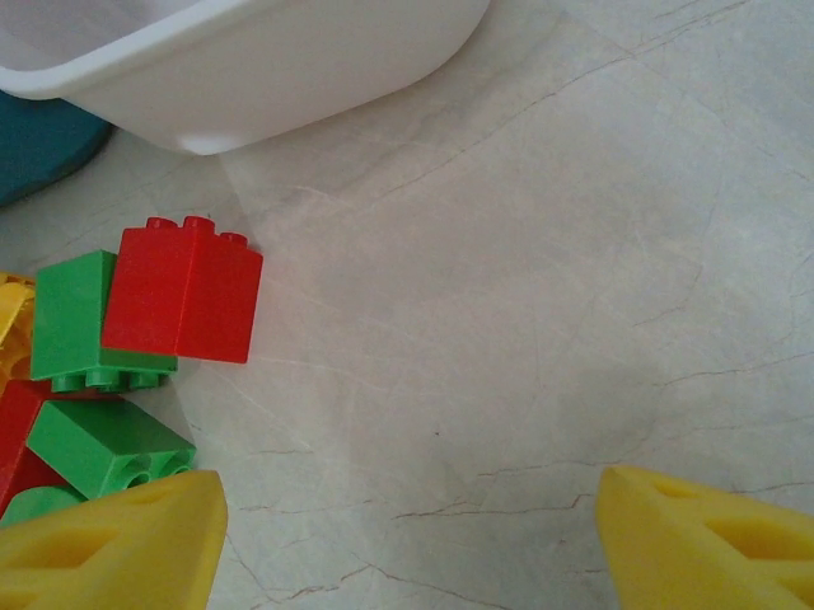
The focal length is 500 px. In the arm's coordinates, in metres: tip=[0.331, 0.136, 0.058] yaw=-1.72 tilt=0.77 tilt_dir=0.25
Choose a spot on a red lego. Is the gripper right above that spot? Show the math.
Red lego: pixel (185, 286)
Spot straight below the gripper: (470, 473)
Offset right in the image: about -0.073 m
Offset up in the image: about 0.053 m
Image right, in the arm's axes = (cos(yaw), sin(yaw)) = (cos(-1.72), sin(-1.72)) = (-0.149, -0.989)
Image up, in the arm's axes = (-sin(yaw), cos(yaw)) = (0.989, -0.149)
Move = offset right * image right + offset up * image up = -0.073 * (-0.149, -0.989) + 0.053 * (0.989, -0.149) = (0.063, 0.064) m
New position = tip + move = (0.331, 0.136) + (0.063, 0.064) = (0.394, 0.200) m
Distance to move = sqrt(0.063^2 + 0.064^2) = 0.090 m
Lined up (within 0.02 m)? 0.090 >= 0.02, so no
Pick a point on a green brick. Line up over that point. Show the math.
Green brick: pixel (106, 447)
Spot straight below the gripper: (470, 473)
Offset right in the image: about -0.100 m
Offset up in the image: about 0.008 m
Image right, in the arm's axes = (cos(yaw), sin(yaw)) = (cos(-1.72), sin(-1.72)) = (-0.149, -0.989)
Image up, in the arm's axes = (-sin(yaw), cos(yaw)) = (0.989, -0.149)
Move = offset right * image right + offset up * image up = -0.100 * (-0.149, -0.989) + 0.008 * (0.989, -0.149) = (0.023, 0.098) m
New position = tip + move = (0.331, 0.136) + (0.023, 0.098) = (0.354, 0.234) m
Distance to move = sqrt(0.023^2 + 0.098^2) = 0.101 m
Lined up to begin with (within 0.02 m)? 0.101 >= 0.02, so no
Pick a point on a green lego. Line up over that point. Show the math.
Green lego: pixel (69, 356)
Spot straight below the gripper: (470, 473)
Offset right in the image: about -0.119 m
Offset up in the image: about 0.036 m
Image right, in the arm's axes = (cos(yaw), sin(yaw)) = (cos(-1.72), sin(-1.72)) = (-0.149, -0.989)
Image up, in the arm's axes = (-sin(yaw), cos(yaw)) = (0.989, -0.149)
Move = offset right * image right + offset up * image up = -0.119 * (-0.149, -0.989) + 0.036 * (0.989, -0.149) = (0.053, 0.112) m
New position = tip + move = (0.331, 0.136) + (0.053, 0.112) = (0.384, 0.248) m
Distance to move = sqrt(0.053^2 + 0.112^2) = 0.124 m
Lined up to begin with (within 0.02 m)? 0.124 >= 0.02, so no
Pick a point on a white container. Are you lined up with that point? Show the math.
White container: pixel (205, 76)
Spot straight below the gripper: (470, 473)
Offset right in the image: about -0.053 m
Offset up in the image: about 0.103 m
Image right, in the arm's axes = (cos(yaw), sin(yaw)) = (cos(-1.72), sin(-1.72)) = (-0.149, -0.989)
Image up, in the arm's axes = (-sin(yaw), cos(yaw)) = (0.989, -0.149)
Move = offset right * image right + offset up * image up = -0.053 * (-0.149, -0.989) + 0.103 * (0.989, -0.149) = (0.110, 0.037) m
New position = tip + move = (0.331, 0.136) + (0.110, 0.037) = (0.441, 0.173) m
Distance to move = sqrt(0.110^2 + 0.037^2) = 0.116 m
Lined up (within 0.02 m)? 0.116 >= 0.02, so no
